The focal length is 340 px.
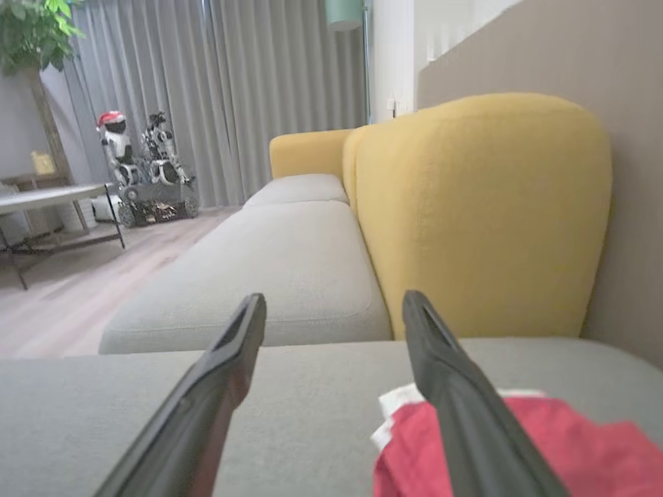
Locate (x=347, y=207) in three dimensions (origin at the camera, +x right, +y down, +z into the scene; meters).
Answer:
(0.070, -0.176, 1.503)

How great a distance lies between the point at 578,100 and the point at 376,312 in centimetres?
50.8

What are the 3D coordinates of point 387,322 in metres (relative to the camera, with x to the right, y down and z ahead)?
(0.109, 0.145, 0.654)

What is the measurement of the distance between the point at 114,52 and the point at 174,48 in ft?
1.97

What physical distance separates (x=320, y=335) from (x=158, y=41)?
3905 millimetres

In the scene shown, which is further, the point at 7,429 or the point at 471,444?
the point at 7,429

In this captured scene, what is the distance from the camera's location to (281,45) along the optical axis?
11.275ft

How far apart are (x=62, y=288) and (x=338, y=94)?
9.619 feet

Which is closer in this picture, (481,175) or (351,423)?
(351,423)

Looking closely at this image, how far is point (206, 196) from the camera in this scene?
12.509 feet

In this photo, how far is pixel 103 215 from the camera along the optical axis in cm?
333.2

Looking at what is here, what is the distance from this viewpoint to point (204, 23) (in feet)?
11.03

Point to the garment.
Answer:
(550, 449)

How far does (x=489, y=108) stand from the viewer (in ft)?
1.60

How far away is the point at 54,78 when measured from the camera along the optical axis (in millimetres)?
3186

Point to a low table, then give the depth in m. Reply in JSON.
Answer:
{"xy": [25, 200], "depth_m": 1.798}

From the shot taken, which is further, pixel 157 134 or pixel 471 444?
pixel 157 134

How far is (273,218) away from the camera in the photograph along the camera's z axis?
4.170 ft

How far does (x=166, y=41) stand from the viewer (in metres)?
3.39
